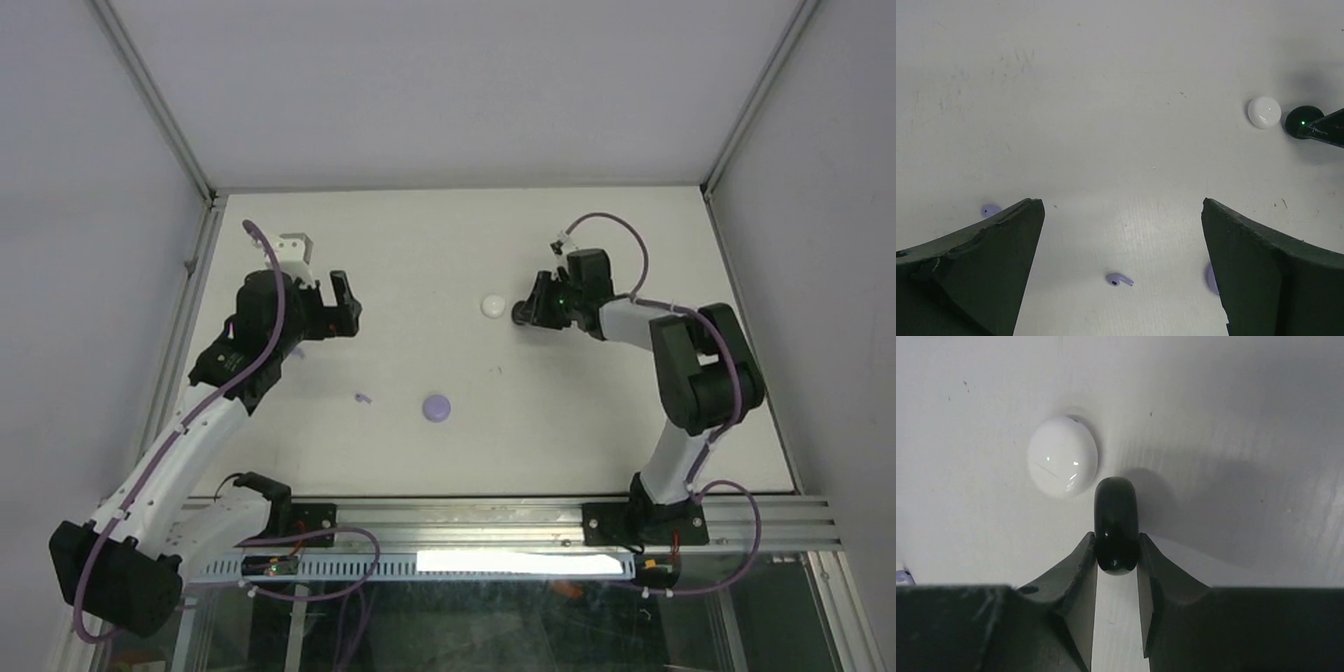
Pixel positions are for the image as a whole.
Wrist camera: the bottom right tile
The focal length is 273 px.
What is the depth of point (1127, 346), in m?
0.146
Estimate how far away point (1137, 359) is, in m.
0.145
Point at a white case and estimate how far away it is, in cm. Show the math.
Pixel: (1062, 457)
Edges: (1062, 416), (1062, 498)
Apparent size = 498 - 416 = 82 px
Real size ≈ 4.9 cm
Distance from the camera = focal length · real size / apparent size = 273 · 4.9 / 82 = 16.3 cm
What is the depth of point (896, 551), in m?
0.356
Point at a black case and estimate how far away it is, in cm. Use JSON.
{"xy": [1117, 508], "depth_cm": 12.3}
